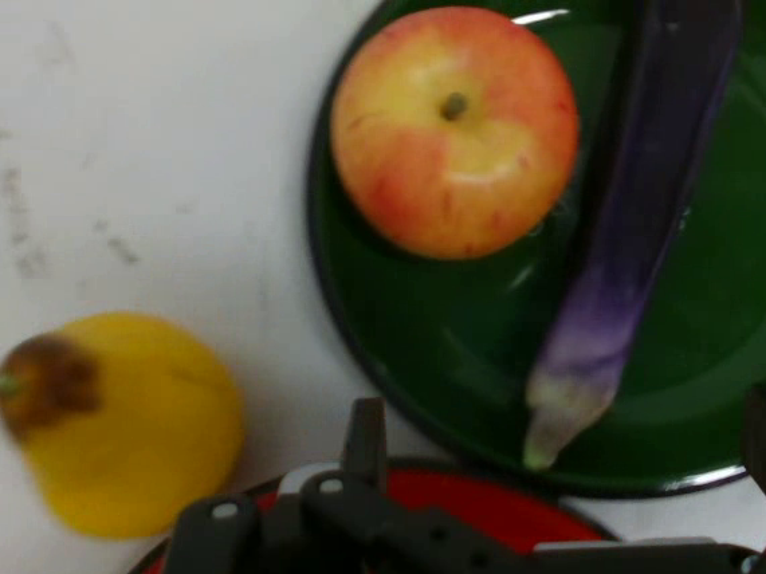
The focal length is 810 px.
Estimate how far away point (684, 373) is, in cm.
29.8
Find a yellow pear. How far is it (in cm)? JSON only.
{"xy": [129, 423], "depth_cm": 24.3}
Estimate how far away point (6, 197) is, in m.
0.339
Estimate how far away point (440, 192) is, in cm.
25.5
